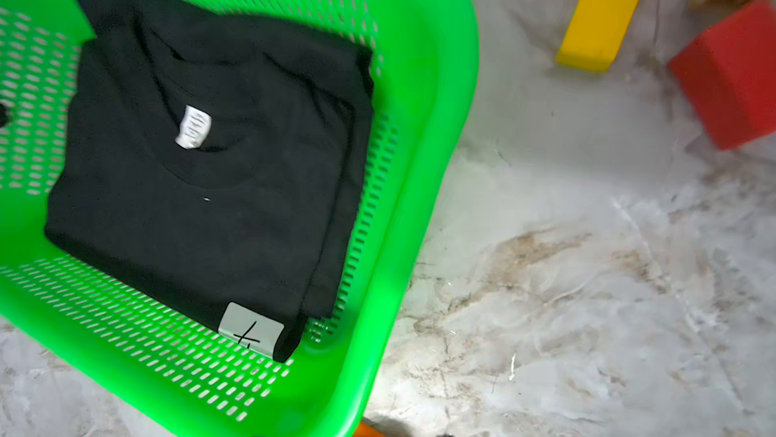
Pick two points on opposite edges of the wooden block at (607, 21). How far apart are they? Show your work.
True size ≈ 3.0 cm
Endpoints: (576, 9), (626, 29)
Size in pixels = √((626 - 576)² + (29 - 9)²) = 54 px
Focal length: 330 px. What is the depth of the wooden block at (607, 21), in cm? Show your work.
Depth = focal length × true size / size in pixels = 330 × 3.0 / 54 = 18.3 cm
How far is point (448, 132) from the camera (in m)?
0.126
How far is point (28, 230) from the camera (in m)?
0.296
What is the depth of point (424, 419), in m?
0.245
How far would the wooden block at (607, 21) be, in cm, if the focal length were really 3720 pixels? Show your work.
Depth = focal length × true size / size in pixels = 3720 × 3.0 / 54 = 206.7 cm
